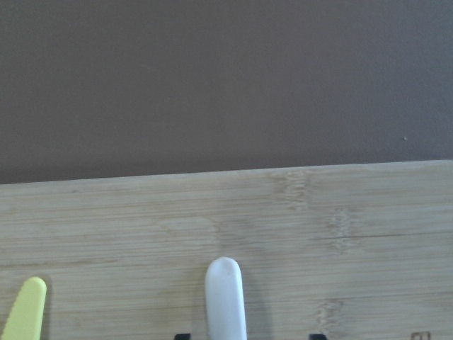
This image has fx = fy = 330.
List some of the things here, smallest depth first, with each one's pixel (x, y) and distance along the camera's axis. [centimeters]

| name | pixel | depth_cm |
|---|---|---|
| white plastic handle | [224, 286] | 14.9 |
| yellow-green plastic handle | [24, 321] | 15.7 |
| bamboo cutting board | [353, 252] | 15.9 |

